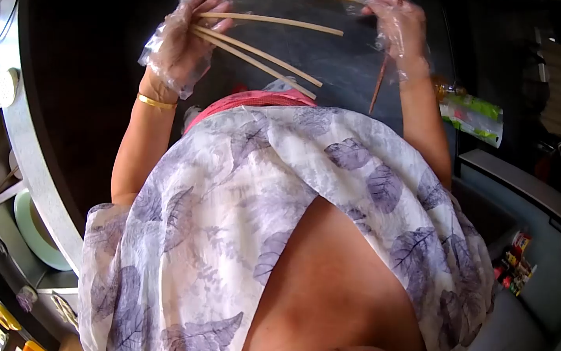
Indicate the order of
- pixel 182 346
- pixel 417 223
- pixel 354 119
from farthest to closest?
1. pixel 354 119
2. pixel 417 223
3. pixel 182 346

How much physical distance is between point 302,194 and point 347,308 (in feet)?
0.27

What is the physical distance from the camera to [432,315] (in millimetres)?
134

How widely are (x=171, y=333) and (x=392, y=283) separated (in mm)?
149

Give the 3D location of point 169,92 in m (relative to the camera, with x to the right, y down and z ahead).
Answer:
(-0.145, -0.111, 0.286)

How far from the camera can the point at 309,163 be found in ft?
0.62

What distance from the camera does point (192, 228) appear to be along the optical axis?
15.1cm

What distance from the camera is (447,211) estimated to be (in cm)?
18.9

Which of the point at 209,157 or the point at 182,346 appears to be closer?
the point at 182,346

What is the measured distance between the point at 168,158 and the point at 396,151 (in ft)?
0.72

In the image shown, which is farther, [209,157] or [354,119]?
[354,119]

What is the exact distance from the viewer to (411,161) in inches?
8.68

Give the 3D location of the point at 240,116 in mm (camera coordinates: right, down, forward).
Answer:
(-37, -55, 220)

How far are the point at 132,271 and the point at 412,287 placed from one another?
0.21 meters

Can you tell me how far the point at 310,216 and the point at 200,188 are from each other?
0.274ft

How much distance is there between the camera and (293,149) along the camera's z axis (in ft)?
0.65

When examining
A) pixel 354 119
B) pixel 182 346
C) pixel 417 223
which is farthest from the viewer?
pixel 354 119

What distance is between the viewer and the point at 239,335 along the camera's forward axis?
10.8cm

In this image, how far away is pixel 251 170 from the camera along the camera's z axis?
184mm

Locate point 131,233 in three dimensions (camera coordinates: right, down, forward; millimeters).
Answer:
(-126, 49, 175)

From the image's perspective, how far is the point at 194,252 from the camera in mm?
142

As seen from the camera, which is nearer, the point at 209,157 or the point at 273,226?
the point at 273,226

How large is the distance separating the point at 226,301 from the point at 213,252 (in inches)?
1.31
